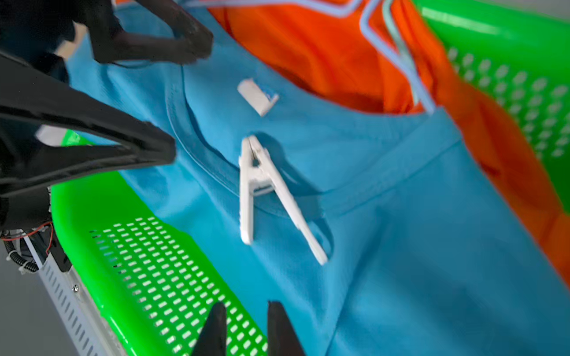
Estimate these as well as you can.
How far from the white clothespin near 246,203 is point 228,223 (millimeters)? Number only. 30
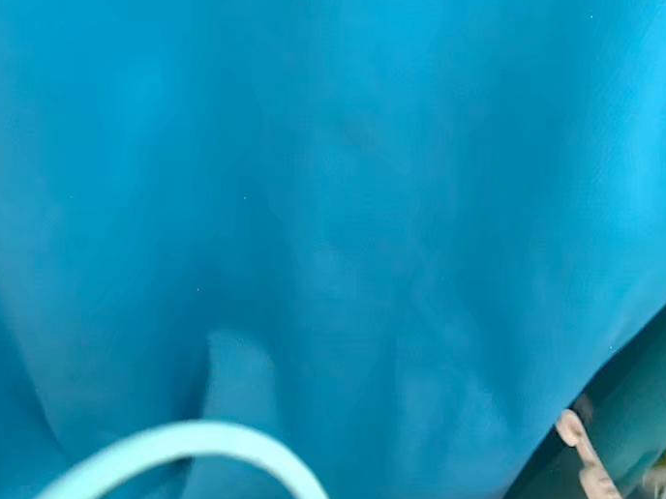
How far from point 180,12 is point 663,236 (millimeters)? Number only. 137
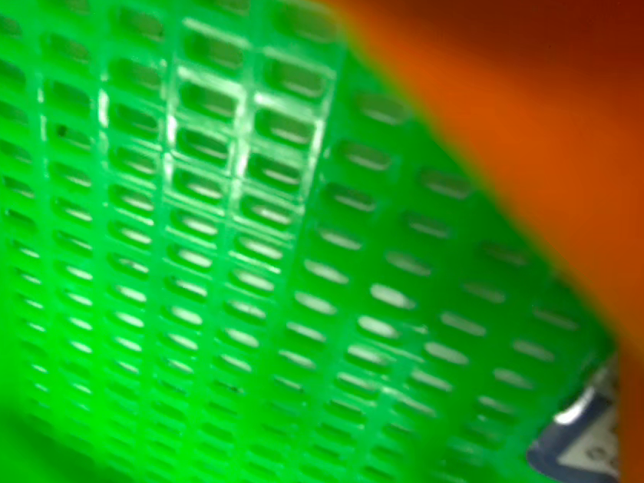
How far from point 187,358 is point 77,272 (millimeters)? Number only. 27
